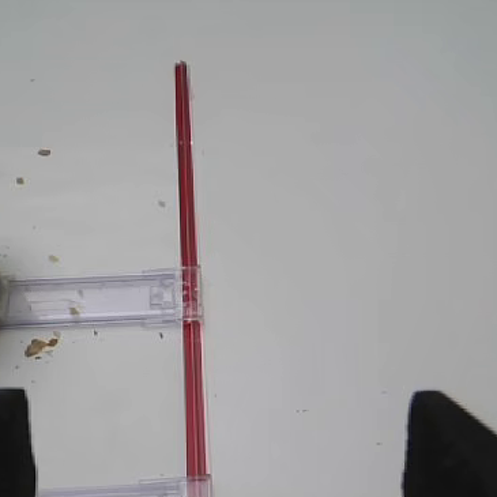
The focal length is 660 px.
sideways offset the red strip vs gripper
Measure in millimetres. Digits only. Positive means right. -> -11
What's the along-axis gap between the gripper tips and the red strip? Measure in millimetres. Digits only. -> 196
